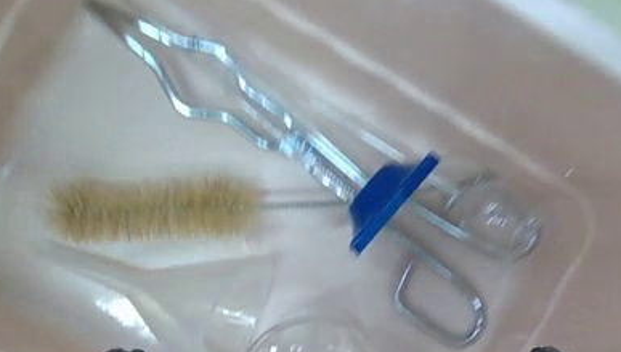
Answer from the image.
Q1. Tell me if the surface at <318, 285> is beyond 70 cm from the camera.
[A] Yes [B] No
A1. B

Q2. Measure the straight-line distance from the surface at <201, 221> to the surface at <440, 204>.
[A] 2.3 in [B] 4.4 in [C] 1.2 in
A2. B

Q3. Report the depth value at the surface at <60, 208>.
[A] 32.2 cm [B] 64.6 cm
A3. A

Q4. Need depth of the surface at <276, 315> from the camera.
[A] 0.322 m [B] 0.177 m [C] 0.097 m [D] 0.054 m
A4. A

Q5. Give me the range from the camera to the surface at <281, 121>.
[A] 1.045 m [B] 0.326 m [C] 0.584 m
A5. B

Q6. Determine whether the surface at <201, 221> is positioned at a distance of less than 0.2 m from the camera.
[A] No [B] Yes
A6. A

